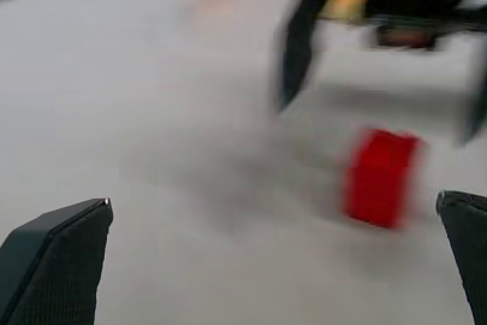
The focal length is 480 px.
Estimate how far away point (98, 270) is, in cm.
9.1
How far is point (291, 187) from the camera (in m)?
0.265
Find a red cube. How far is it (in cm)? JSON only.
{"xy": [382, 159], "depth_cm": 22.1}
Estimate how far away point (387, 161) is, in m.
0.220
